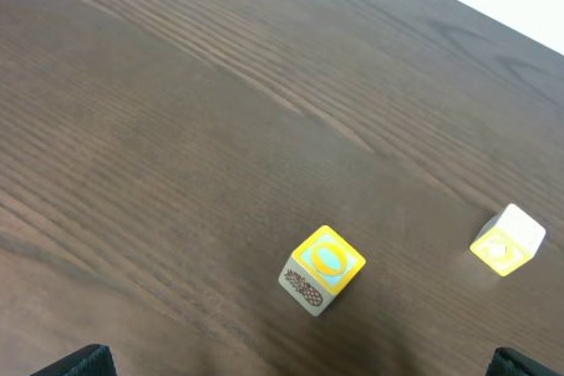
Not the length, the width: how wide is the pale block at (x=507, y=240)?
It's about 3.3cm across.
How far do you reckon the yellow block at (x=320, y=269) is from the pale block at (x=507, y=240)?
Best guess: 13.3cm.
